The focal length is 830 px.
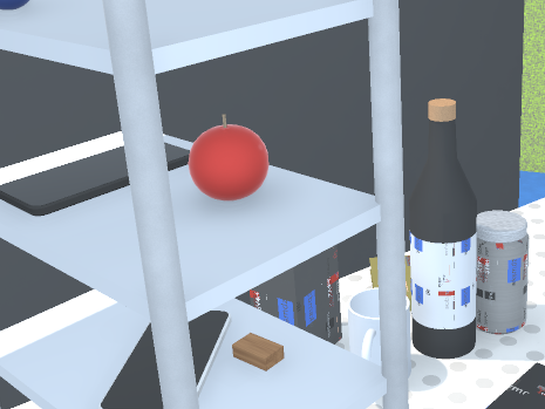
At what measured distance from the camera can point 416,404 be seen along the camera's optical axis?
2.930 ft

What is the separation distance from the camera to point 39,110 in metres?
1.12

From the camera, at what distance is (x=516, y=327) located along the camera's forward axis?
3.268 ft

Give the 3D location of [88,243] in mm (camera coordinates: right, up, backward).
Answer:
(-127, -27, -583)

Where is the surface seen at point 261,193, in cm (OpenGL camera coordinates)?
(-0.8, 0.8, -64.1)

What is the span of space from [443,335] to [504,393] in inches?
4.05

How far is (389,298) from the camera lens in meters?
0.63

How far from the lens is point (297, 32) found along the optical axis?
0.51 meters

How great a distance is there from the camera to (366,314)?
0.96 m

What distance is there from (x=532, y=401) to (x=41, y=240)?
542 millimetres

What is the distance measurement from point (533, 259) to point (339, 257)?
410 millimetres

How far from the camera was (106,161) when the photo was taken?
2.353ft

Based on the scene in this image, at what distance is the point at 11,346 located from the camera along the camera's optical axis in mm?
760

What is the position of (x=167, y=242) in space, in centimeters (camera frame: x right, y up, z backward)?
(-5.8, -2.0, -46.0)

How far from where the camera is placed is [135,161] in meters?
0.44
